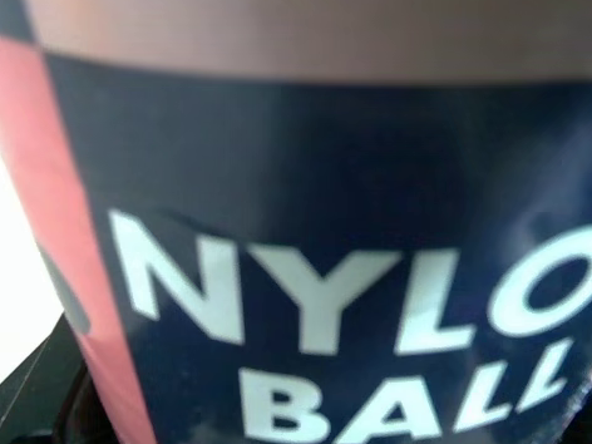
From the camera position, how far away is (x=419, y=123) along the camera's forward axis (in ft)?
0.12

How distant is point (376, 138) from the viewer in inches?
1.47

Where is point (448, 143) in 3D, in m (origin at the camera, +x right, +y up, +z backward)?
(0.012, 0.006, -0.038)

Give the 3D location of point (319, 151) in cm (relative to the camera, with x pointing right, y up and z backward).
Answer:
(0.2, 0.5, -3.8)

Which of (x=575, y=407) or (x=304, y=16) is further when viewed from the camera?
(x=575, y=407)

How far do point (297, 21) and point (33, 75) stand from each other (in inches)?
0.88

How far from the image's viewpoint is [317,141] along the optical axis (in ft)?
0.12

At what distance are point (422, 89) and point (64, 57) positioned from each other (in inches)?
1.08

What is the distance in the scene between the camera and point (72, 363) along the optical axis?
0.06 metres

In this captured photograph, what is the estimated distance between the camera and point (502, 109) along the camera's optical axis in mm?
37

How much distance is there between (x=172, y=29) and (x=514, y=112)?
0.085 feet

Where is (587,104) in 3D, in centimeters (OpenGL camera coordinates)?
(2.2, 0.9, -3.7)

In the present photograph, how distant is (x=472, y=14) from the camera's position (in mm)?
34

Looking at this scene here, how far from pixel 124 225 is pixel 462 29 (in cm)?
3.2

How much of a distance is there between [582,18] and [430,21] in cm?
1.1

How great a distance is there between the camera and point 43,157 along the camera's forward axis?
0.04 meters

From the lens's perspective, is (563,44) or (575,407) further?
(575,407)

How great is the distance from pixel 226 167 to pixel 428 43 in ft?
0.06

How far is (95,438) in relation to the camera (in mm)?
61

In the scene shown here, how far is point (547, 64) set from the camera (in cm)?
3.6
